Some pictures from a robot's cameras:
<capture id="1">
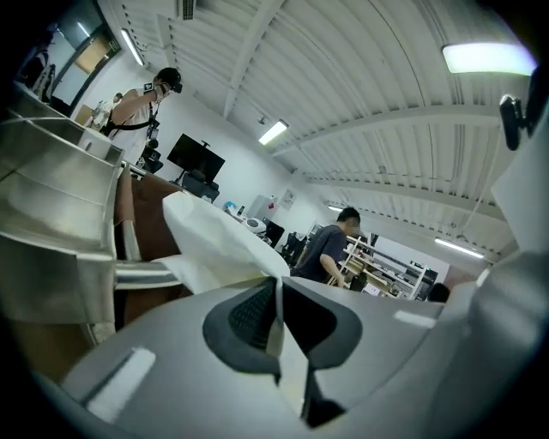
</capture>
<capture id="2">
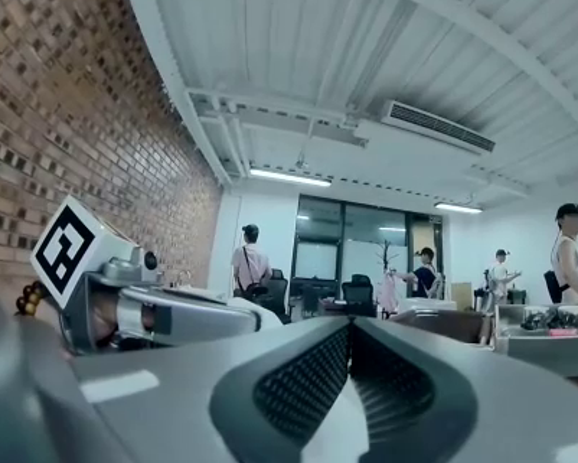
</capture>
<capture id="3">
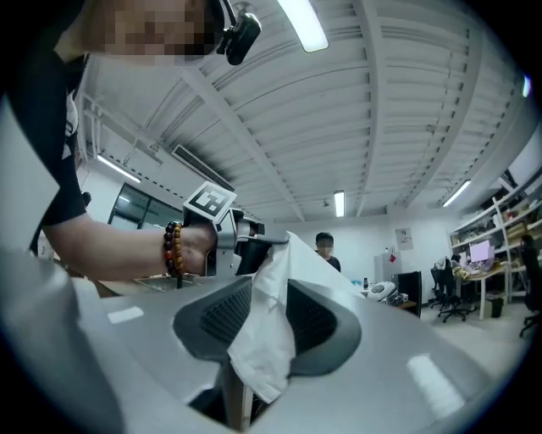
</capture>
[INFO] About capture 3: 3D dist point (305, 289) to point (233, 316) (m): 0.056
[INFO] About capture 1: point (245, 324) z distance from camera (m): 0.063
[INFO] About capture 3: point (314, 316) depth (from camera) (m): 0.065
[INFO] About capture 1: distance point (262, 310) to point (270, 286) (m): 0.018
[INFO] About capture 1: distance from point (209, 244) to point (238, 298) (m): 0.075
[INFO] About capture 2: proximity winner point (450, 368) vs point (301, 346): point (450, 368)
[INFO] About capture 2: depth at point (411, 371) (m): 0.067
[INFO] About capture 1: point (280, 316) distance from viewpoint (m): 0.093
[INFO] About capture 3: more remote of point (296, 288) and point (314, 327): point (296, 288)
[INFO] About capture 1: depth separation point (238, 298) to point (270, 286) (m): 0.023
